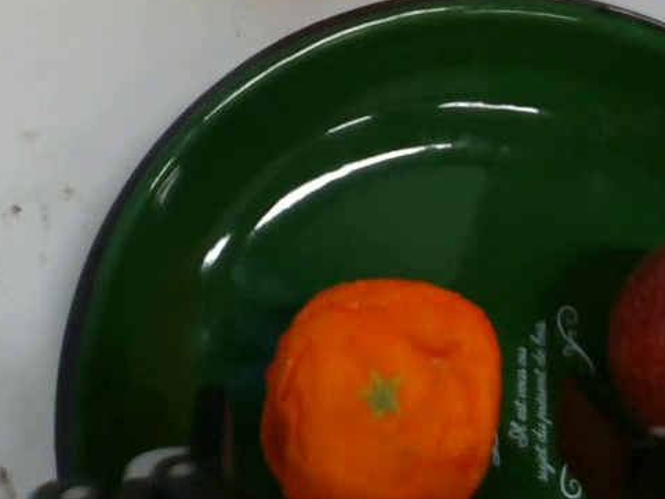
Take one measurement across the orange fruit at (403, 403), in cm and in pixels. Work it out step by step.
Actual size: about 4.9 cm
Opposite edges: (268, 390), (496, 413)
Apparent size = sqrt((496 - 268)^2 + (413 - 390)^2) = 229 px
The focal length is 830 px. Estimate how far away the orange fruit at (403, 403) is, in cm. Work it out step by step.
Distance = focal length * actual size / apparent size = 830 * 4.9 / 229 = 17.8 cm
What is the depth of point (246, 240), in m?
0.24
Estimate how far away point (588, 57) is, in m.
0.23
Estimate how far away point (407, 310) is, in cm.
18.3
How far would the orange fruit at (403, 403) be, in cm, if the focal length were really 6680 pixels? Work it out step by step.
Distance = focal length * actual size / apparent size = 6680 * 4.9 / 229 = 142.9 cm
